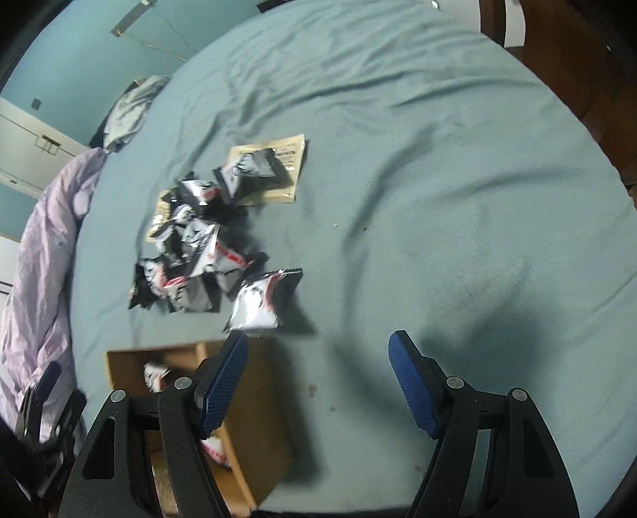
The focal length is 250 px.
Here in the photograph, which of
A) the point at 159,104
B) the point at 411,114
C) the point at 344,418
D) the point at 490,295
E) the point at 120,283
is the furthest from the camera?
the point at 159,104

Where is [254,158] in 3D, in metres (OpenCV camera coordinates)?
(-0.059, -0.103, 0.205)

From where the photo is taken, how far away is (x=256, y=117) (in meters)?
0.258

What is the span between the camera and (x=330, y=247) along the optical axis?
19.3cm

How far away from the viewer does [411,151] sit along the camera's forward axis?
18.0cm

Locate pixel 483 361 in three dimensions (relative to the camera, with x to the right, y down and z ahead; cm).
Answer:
(11.5, 6.4, 13.6)

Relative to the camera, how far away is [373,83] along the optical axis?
8.34 inches

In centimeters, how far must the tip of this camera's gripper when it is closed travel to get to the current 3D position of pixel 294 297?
7.4

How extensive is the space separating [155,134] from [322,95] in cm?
40.5

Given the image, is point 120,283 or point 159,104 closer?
point 120,283

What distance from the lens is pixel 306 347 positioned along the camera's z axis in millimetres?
189

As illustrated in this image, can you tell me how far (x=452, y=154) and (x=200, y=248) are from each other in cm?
22.9

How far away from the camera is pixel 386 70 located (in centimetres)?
21.0

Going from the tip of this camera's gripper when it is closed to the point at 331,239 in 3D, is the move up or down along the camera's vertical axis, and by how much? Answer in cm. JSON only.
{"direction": "up", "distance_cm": 6.1}

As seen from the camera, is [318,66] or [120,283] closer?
[318,66]

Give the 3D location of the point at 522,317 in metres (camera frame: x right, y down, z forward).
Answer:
(0.148, 0.034, 0.130)

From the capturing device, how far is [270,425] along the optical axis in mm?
162

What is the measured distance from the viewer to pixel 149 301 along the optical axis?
0.264 metres

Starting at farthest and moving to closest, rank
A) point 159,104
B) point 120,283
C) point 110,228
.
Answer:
point 159,104, point 110,228, point 120,283

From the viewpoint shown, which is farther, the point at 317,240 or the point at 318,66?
the point at 318,66

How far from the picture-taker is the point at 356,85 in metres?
0.219

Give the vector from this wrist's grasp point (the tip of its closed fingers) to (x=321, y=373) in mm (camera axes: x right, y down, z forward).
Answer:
(1, 44, 52)

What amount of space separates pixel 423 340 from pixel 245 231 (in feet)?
0.603

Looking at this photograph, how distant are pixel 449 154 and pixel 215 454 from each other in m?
0.331

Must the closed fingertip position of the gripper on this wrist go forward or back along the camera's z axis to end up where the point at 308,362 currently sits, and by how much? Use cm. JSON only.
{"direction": "forward", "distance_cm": 5.7}

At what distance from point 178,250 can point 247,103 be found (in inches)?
8.34

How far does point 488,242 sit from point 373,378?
0.433 ft
